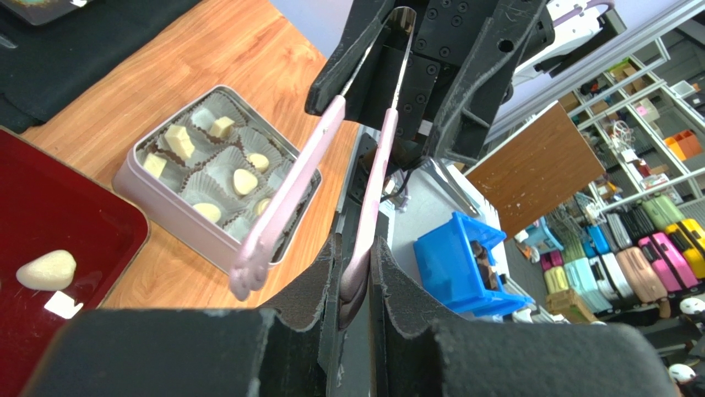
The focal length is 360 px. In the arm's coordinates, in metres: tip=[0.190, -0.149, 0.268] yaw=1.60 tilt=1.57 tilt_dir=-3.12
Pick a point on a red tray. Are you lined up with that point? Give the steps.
Red tray: at (62, 214)
Spot straight below the gripper: (148, 369)
Error right in the picture ≈ -0.112 m
Error up in the picture ≈ 0.105 m
Picture right, in the arm's axes = (cos(yaw), sin(yaw)) = (cos(1.60), sin(1.60)) = (-0.029, 1.000)
Picture up, in the arm's axes = (-sin(yaw), cos(yaw)) = (-1.000, -0.029)
Move = error right * picture right + error up * picture up = -0.112 * (-0.029, 1.000) + 0.105 * (-1.000, -0.029) = (-0.102, -0.115) m
New position = tip + move = (0.190, -0.149) + (-0.102, -0.115) = (0.088, -0.264) m
Length of the move = sqrt((-0.102)^2 + (-0.115)^2) = 0.154 m
Lined up (within 0.02 m)? 0.154 >= 0.02, so no
